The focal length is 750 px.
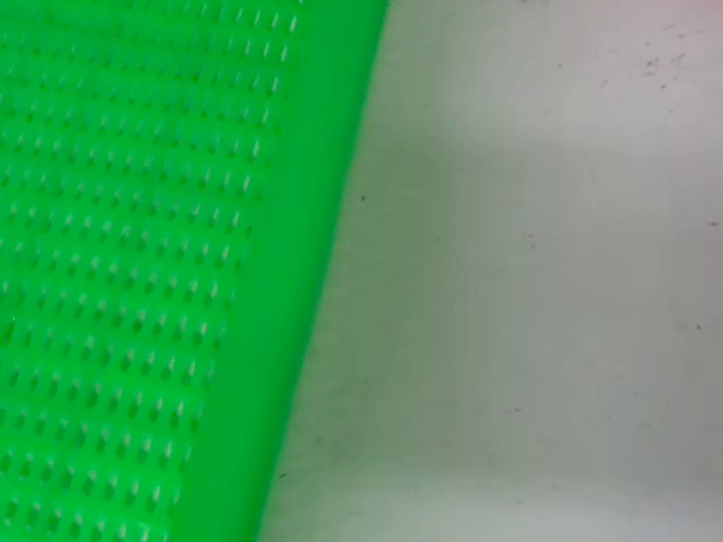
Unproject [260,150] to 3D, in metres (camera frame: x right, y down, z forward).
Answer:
(-0.032, -0.037, 0.250)

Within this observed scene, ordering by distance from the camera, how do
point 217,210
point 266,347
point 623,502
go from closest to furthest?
point 266,347 → point 623,502 → point 217,210

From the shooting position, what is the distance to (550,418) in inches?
8.53

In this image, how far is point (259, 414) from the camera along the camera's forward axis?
0.449 ft

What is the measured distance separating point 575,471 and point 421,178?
98mm

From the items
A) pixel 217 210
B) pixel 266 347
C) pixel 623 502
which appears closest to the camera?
pixel 266 347

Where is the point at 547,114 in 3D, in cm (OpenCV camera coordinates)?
(6.3, -4.9, 24.5)

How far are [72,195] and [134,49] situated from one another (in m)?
0.053

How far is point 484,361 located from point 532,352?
0.048ft

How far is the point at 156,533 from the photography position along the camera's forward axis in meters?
0.220

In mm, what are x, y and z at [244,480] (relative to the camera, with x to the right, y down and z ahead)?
(-20, 35, 135)

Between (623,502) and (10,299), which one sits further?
(10,299)

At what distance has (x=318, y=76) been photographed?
0.491ft

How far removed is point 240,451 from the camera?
5.36 inches

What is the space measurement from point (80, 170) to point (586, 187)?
6.59 inches

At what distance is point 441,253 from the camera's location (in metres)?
0.236

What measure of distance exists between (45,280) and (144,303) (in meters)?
0.034

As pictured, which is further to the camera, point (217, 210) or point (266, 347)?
point (217, 210)

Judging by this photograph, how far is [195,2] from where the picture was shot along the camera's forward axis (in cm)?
27.0

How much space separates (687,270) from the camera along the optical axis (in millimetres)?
223

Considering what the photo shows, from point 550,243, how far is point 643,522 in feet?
0.267

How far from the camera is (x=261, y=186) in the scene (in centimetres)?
24.7

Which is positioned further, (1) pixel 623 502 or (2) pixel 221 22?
(2) pixel 221 22
